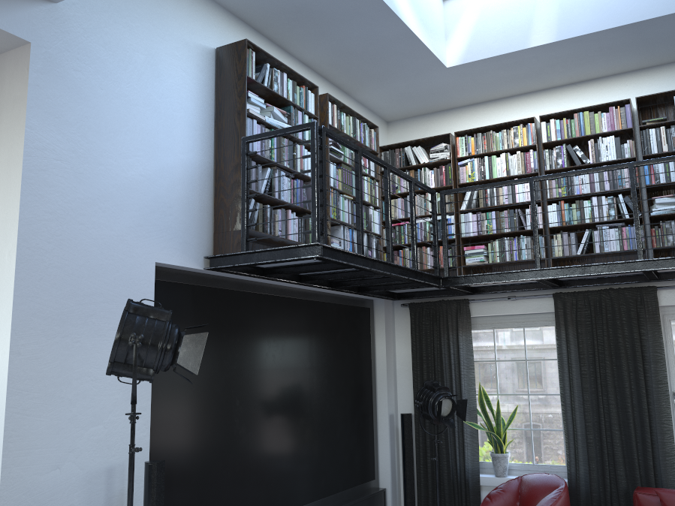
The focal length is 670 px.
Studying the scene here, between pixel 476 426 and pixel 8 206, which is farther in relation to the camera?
pixel 476 426

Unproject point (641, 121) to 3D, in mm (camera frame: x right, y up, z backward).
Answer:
(2959, 1282, -6371)

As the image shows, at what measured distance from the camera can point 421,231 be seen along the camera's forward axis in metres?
7.09

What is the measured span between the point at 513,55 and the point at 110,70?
369 centimetres

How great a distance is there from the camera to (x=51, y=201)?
3.69 metres

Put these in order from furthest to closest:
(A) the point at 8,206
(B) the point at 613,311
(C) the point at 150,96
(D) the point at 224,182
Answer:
(B) the point at 613,311 → (D) the point at 224,182 → (C) the point at 150,96 → (A) the point at 8,206

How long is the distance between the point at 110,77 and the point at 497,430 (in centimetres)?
481

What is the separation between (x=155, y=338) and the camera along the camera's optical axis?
3.23 m

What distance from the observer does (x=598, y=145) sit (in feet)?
20.7

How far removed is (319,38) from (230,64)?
109cm

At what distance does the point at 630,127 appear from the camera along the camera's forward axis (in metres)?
6.18

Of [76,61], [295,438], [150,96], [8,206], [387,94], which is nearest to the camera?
[8,206]

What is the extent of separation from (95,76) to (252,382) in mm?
2551

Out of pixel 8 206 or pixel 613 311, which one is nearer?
pixel 8 206

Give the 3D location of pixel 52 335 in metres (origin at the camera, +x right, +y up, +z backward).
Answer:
(-1.53, -0.44, -3.62)

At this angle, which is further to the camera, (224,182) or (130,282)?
(224,182)

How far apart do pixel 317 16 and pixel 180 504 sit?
3.80 meters

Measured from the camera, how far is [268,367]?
5478 millimetres

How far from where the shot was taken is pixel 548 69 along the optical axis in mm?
6414

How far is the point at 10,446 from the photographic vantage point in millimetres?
3361

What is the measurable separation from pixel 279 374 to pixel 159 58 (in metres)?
2.68

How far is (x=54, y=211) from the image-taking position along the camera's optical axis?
3702 mm

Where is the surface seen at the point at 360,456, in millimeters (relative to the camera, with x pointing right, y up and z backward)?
(225, -2026, -6660)
